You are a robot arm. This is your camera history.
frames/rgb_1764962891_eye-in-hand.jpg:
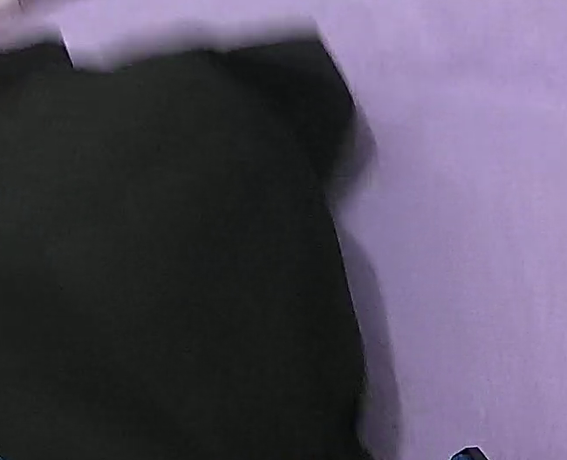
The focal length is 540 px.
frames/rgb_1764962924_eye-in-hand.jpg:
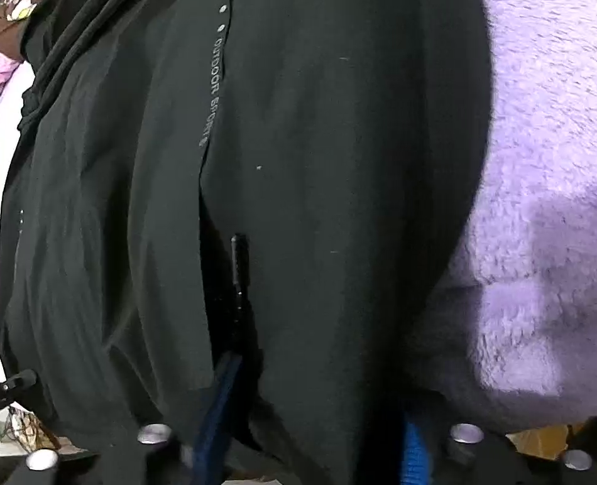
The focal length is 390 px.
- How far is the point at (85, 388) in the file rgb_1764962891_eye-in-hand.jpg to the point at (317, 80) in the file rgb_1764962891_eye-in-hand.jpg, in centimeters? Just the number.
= 15.6
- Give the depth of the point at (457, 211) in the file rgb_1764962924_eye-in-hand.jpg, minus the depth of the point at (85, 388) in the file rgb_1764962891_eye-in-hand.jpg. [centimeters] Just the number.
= -2.5
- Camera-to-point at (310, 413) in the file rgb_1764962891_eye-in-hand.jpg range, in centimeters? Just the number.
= 11.7
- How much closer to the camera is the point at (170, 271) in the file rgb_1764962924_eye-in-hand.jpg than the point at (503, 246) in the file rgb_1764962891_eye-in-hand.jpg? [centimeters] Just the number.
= 2.7
